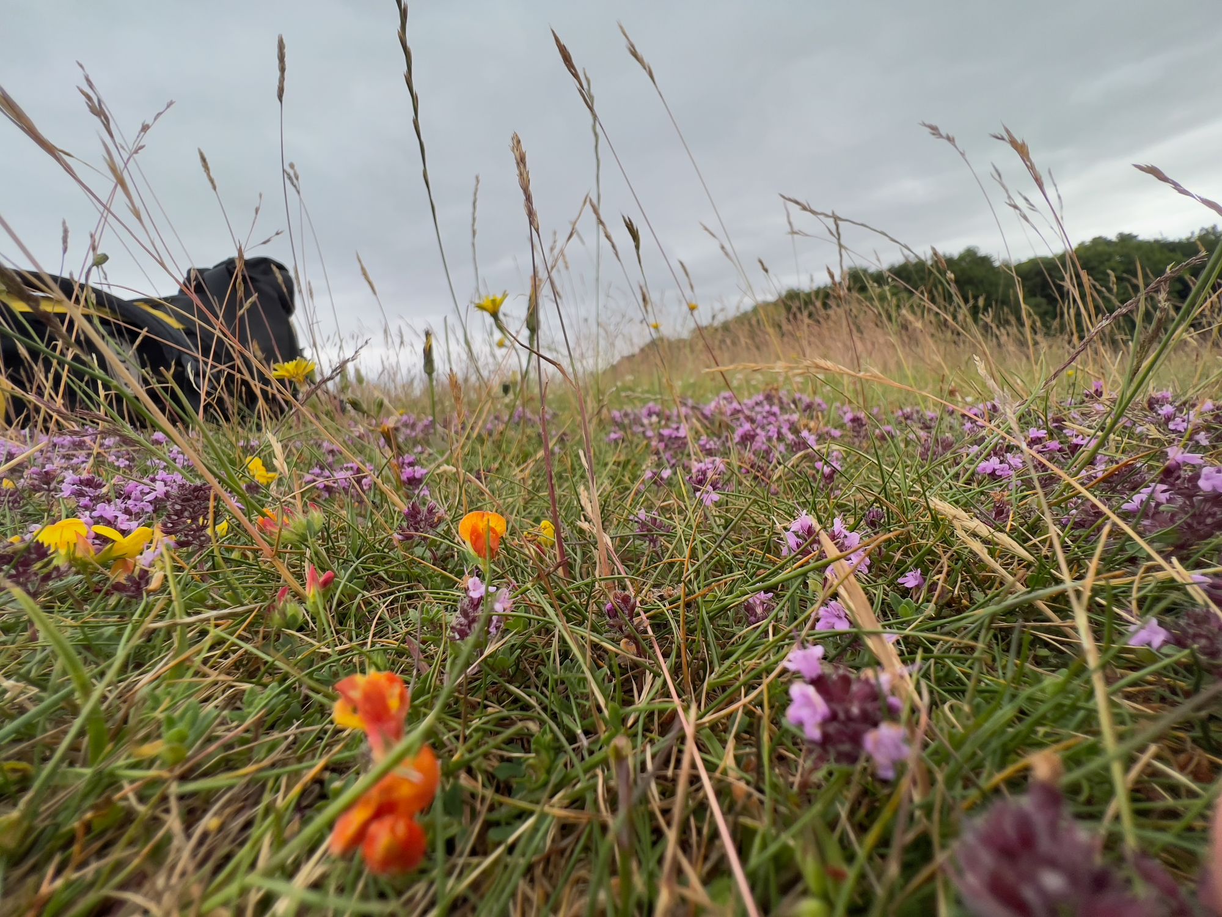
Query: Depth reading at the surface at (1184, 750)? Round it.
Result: 0.11 m
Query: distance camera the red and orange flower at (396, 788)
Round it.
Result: 0.09 m
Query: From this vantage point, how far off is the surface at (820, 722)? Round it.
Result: 0.09 m
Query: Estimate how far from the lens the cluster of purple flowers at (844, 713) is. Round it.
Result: 0.10 m
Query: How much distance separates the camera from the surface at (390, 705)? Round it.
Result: 0.10 m
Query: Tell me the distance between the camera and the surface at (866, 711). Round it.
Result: 0.09 m
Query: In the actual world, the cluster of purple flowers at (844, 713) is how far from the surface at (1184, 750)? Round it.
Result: 0.06 m
